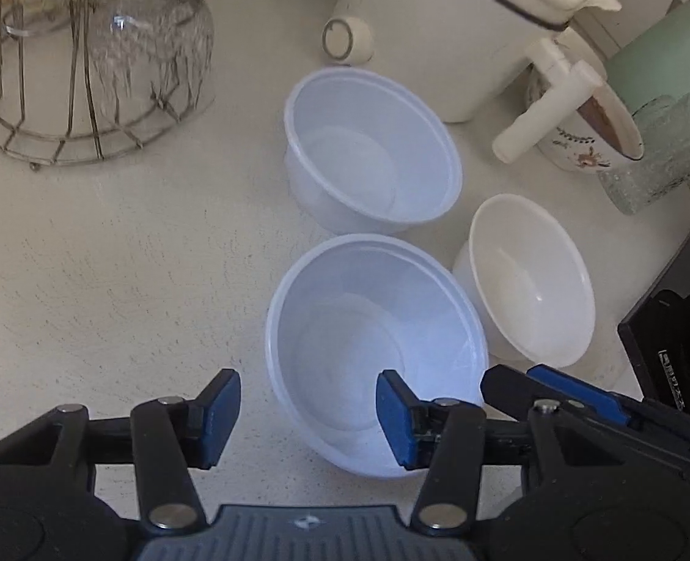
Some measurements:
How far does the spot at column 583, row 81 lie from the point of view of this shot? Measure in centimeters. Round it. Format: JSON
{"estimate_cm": 27}
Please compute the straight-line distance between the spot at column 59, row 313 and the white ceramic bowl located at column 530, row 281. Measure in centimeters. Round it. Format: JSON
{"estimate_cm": 31}
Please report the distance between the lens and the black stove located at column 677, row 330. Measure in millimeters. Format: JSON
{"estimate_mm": 414}
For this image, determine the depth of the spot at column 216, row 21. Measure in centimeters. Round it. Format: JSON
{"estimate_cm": 31}
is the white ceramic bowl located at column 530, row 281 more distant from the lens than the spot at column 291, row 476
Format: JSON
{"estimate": true}
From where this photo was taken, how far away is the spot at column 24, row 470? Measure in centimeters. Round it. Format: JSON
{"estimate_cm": 6}
